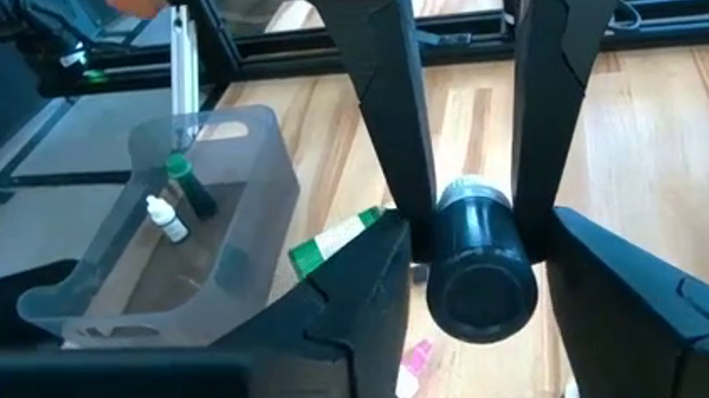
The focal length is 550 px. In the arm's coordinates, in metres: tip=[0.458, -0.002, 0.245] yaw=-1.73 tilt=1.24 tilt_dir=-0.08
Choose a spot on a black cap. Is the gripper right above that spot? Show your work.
Black cap: pixel (481, 286)
Spot straight below the gripper: (489, 235)
Error right in the picture ≈ -0.002 m
Error up in the picture ≈ -0.015 m
Picture right, in the arm's axes = (cos(yaw), sin(yaw)) = (cos(-1.73), sin(-1.73)) = (-0.159, -0.987)
Picture up, in the arm's axes = (-sin(yaw), cos(yaw)) = (0.987, -0.159)
Move = error right × picture right + error up × picture up = -0.002 × (-0.159, -0.987) + (-0.015) × (0.987, -0.159) = (-0.014, 0.004) m
New position = tip + move = (0.458, -0.002) + (-0.014, 0.004) = (0.444, 0.002) m
Distance to move = √((-0.014)² + 0.004²) = 0.015 m
Lined up (within 0.02 m)? 0.015 < 0.02, so yes
